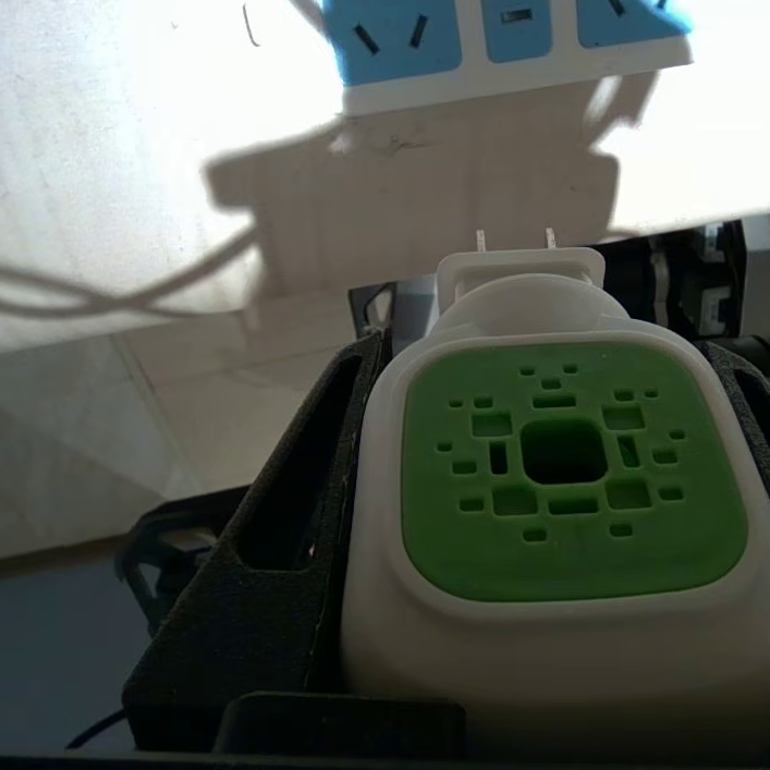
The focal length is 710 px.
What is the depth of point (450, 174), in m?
0.236
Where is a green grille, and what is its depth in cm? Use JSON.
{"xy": [572, 501], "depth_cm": 7.6}
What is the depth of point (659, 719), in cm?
6.7
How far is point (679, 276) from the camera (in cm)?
86.0
